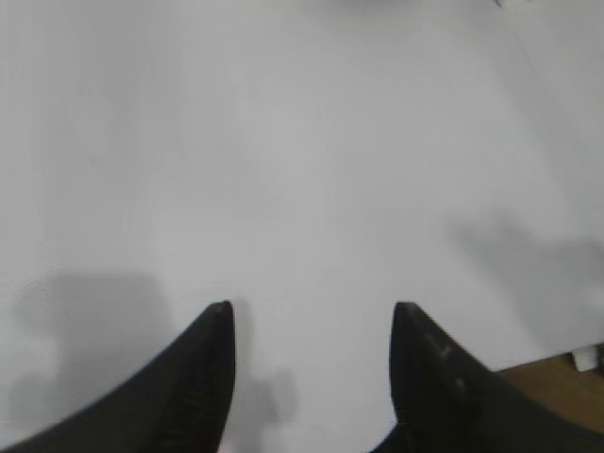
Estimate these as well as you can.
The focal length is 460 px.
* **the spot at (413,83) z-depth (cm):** 37
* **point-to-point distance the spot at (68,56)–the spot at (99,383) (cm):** 25
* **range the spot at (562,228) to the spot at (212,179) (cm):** 24
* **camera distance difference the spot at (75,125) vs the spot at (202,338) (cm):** 23
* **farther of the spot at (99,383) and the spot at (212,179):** spot at (212,179)
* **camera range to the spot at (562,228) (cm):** 32
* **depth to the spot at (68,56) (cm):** 36
